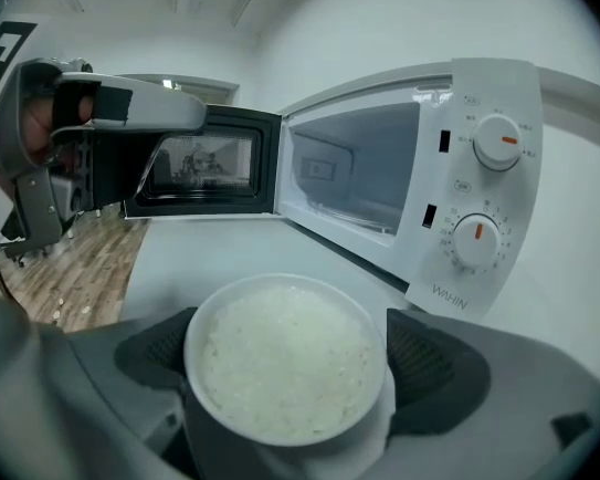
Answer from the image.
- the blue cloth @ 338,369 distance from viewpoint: no blue cloth visible
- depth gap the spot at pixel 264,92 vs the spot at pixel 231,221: 112 cm
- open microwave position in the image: 420,185
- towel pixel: not in this picture
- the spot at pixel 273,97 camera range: 135 cm
